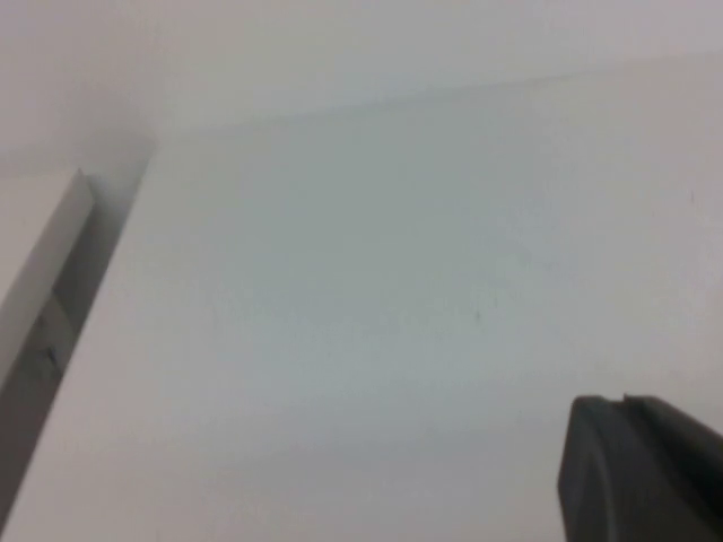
Query: How far from the camera would you say the spot at (420, 367) is, in centimeters? Reply in plain English.
Result: About 31 centimeters from the camera.
Query: distance camera the spot at (471, 384)
Report lengths in centimeters. Reply in plain English.
Result: 30 centimeters.
Query: which one is more distant the spot at (652, 510) or the spot at (548, 431)
Reply in plain English.
Result: The spot at (548, 431), it's more distant.
Query: At what distance from the camera does the spot at (124, 313) appear, in centimeters? Reply in plain English.
Result: It's roughly 38 centimeters from the lens.
Query: What depth would a depth sensor at the camera report for the spot at (366, 512), in centimeters? Reply in plain English.
Result: It's about 26 centimeters away.
Query: what's the real distance the spot at (652, 510) to the spot at (124, 313)
Report lengths in centimeters. Reply in plain English.
Result: roughly 34 centimeters
Query: the depth at the spot at (450, 37), in centimeters? Reply in plain English.
Result: 48 centimeters or so.
